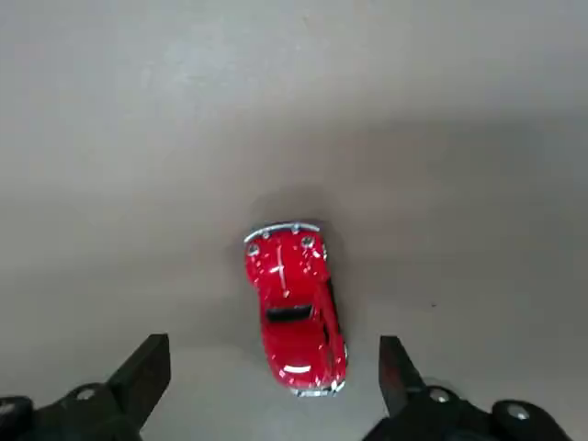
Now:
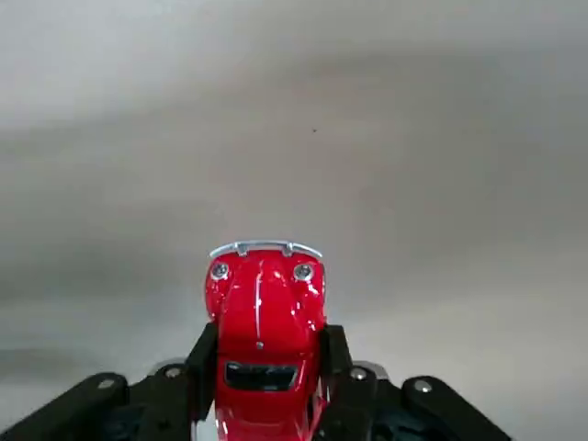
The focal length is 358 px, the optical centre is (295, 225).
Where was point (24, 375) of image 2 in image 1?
out of view
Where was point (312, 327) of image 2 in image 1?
moved
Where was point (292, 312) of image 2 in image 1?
moved
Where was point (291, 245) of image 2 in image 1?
moved
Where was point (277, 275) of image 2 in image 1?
moved
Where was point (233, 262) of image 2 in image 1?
moved
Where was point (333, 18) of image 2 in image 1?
[459, 213]
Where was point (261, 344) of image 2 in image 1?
moved
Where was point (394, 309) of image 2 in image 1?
out of view
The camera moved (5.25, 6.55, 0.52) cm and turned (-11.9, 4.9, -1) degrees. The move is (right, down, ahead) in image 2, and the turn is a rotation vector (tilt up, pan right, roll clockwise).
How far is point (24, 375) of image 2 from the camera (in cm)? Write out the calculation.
Match in image 1: out of view, so can't triangulate
Depth ≈ 36.9 cm
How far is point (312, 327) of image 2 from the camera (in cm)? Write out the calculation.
Match in image 1: it moved, so can't triangulate
Depth ≈ 13.3 cm
